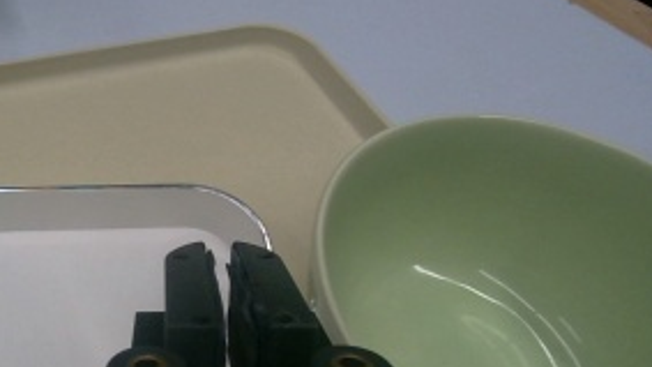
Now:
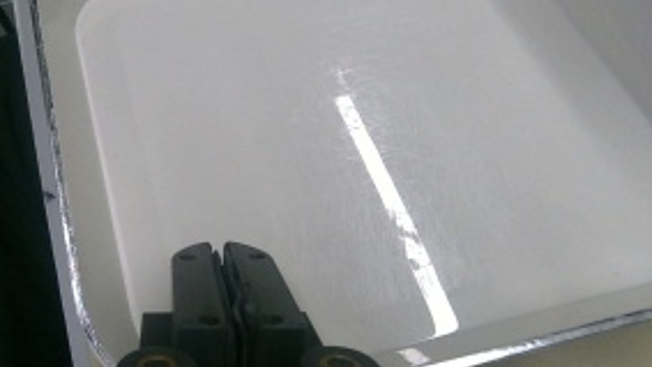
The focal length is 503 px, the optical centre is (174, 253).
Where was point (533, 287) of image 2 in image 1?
out of view
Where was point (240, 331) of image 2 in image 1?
on the gripper
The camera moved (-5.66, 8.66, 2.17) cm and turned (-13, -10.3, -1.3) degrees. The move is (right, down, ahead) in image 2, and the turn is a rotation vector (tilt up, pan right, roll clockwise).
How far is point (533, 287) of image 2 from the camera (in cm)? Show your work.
Match in image 1: out of view, so can't triangulate
Depth by eye: about 11.3 cm
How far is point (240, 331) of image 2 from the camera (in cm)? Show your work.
Match in image 1: it moves with the camera, so can't triangulate
Depth by eye: about 8.2 cm
